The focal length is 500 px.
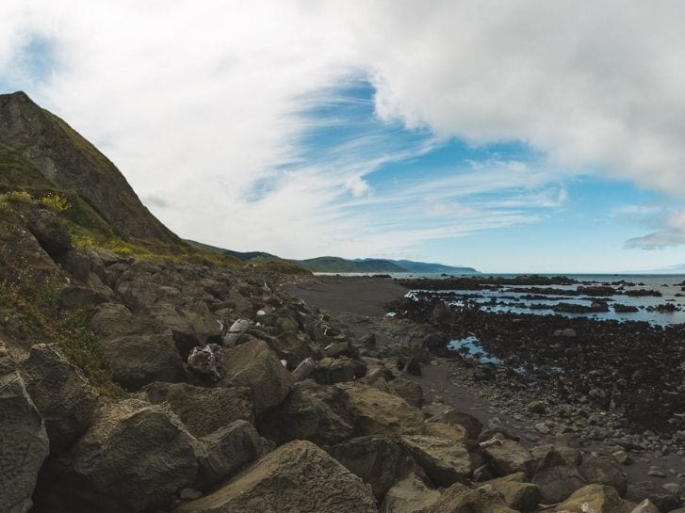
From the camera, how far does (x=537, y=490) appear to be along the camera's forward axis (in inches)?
342

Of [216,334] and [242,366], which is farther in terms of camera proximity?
[216,334]

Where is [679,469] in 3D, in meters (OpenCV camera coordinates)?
(8.96, 5.66, 12.38)

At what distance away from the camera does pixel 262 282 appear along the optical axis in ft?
133

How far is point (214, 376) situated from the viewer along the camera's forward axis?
9900 millimetres

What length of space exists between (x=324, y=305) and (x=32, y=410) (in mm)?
47398

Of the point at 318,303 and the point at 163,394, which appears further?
the point at 318,303

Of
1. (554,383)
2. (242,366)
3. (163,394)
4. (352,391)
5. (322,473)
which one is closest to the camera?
(322,473)

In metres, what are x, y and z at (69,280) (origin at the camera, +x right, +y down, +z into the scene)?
(-6.26, 0.57, 11.88)

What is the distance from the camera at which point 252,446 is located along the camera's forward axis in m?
7.11

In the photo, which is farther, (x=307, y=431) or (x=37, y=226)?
(x=37, y=226)

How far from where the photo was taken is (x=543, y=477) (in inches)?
393

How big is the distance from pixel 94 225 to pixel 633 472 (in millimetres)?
64657

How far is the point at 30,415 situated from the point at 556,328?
38.7m

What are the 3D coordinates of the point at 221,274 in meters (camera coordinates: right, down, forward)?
(-8.98, 1.41, 37.96)

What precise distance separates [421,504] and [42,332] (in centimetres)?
715

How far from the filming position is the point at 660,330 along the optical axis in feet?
120

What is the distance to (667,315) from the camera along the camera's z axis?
49.6 meters

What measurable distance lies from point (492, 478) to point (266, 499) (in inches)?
253

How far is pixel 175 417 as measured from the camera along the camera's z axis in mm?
6407

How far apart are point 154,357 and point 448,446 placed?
19.2 feet

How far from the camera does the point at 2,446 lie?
4.97m

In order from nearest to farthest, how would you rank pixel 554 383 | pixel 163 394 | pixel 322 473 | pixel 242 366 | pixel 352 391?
pixel 322 473
pixel 163 394
pixel 242 366
pixel 352 391
pixel 554 383
